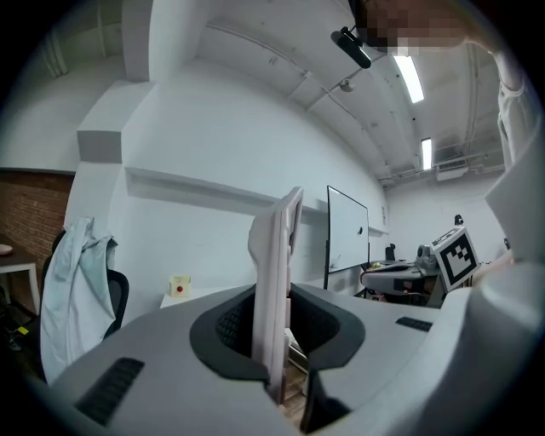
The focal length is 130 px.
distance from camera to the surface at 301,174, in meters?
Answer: 1.30
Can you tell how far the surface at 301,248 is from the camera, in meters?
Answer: 1.36
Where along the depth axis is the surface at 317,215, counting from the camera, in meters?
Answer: 1.57
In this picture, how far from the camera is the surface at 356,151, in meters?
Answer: 2.41
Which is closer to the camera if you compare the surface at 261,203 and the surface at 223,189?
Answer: surface at 223,189
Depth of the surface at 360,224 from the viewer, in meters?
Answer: 1.62
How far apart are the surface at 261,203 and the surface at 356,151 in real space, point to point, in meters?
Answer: 2.71
